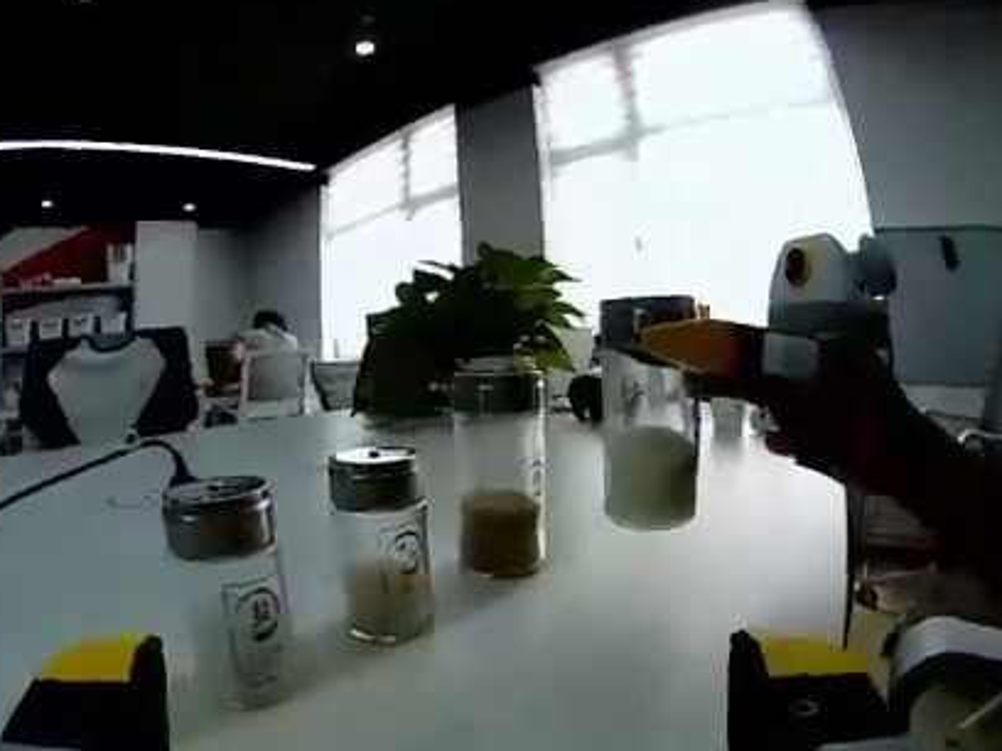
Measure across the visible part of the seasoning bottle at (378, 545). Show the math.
Real size: about 4.1 cm
Edges: (337, 549), (425, 541)
Size in pixels = sqrt((425 - 337)^2 + (549 - 541)^2) = 88 px
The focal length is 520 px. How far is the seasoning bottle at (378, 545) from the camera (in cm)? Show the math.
Depth = focal length * real size / size in pixels = 520 * 4.1 / 88 = 24.2 cm
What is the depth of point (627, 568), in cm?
29.9
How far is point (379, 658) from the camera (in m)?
0.214
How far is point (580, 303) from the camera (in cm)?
264.5
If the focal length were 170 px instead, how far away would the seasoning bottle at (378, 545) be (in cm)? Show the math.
Depth = focal length * real size / size in pixels = 170 * 4.1 / 88 = 7.9 cm
